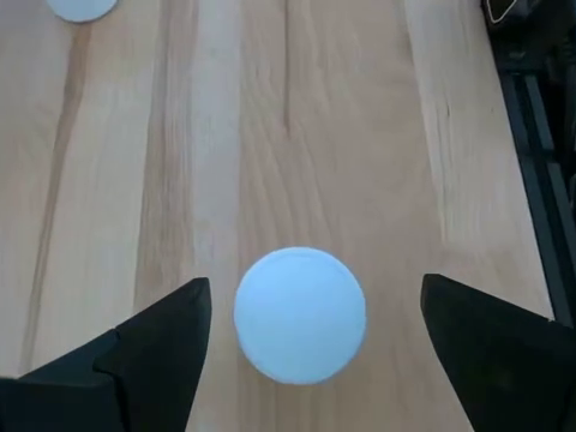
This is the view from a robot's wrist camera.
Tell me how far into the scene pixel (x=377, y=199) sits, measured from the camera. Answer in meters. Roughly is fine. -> Roughly 0.19 m from the viewpoint.
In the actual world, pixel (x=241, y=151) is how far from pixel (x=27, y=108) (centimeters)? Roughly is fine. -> Best guess: 12 cm.
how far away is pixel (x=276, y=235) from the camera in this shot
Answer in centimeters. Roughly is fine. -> Approximately 18 cm.
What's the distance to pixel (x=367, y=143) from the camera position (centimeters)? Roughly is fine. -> Somewhere near 20 cm.
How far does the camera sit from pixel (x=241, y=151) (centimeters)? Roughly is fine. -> Roughly 20 cm.
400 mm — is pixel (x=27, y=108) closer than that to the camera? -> Yes
